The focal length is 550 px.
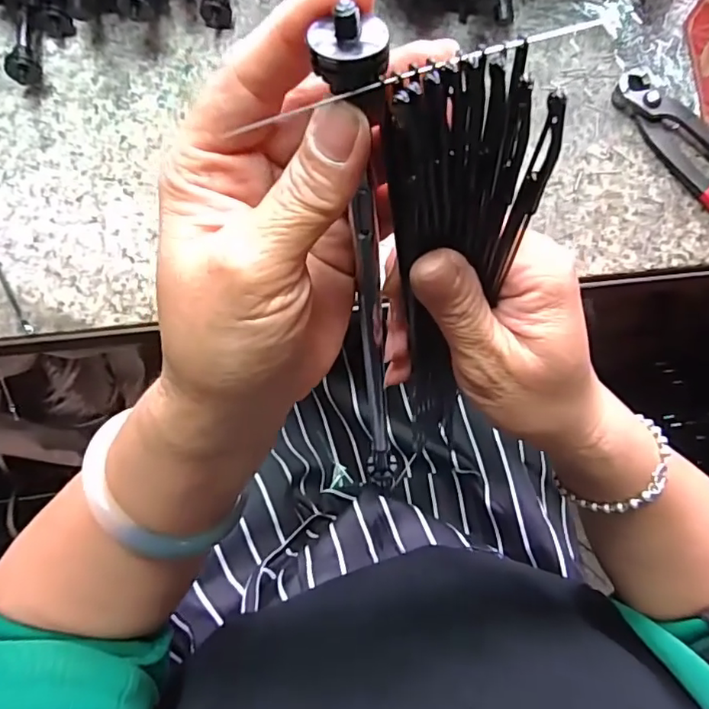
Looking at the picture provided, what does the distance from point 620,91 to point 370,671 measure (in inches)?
14.77

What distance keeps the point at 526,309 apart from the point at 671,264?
0.721ft

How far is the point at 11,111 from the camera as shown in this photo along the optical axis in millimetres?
394

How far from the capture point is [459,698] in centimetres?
23.5

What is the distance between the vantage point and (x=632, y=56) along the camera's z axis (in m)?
0.365

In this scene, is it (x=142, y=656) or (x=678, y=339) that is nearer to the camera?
(x=142, y=656)

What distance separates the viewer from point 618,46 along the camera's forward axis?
0.368 m

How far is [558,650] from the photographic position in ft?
0.854

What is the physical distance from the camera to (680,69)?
0.360 m

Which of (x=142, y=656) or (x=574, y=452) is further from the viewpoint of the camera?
(x=142, y=656)

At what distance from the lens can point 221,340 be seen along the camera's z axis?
16.1 centimetres

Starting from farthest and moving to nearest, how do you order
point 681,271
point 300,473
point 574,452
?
point 300,473 > point 681,271 > point 574,452

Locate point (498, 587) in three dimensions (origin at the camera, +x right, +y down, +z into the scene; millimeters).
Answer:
(87, 138, 318)

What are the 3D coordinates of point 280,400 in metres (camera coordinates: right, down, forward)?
(-0.025, 0.016, 0.201)

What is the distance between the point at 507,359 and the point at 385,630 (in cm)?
16.1

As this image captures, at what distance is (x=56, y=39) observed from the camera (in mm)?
396

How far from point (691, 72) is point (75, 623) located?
0.483 meters

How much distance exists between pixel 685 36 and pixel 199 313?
39.8 centimetres

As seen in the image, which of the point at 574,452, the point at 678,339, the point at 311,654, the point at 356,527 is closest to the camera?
the point at 574,452

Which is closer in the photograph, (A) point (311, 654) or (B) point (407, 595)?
(A) point (311, 654)

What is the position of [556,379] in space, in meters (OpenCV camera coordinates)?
(0.074, 0.009, 0.194)

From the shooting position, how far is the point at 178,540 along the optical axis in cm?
24.0
